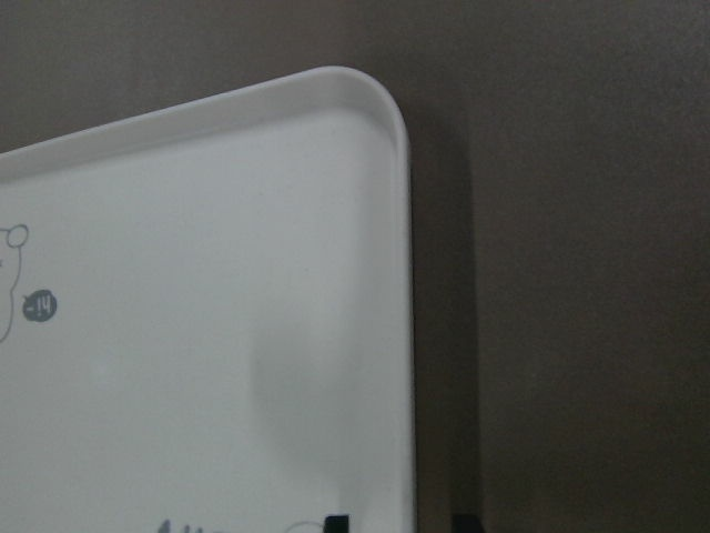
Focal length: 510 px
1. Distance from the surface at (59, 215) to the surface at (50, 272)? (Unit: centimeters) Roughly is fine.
3 cm
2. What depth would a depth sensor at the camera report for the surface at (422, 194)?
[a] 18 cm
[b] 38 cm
a
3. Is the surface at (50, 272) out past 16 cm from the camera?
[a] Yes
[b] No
a
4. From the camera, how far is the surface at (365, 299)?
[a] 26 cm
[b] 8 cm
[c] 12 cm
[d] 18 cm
d
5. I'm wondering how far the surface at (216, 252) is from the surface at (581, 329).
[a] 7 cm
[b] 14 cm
b
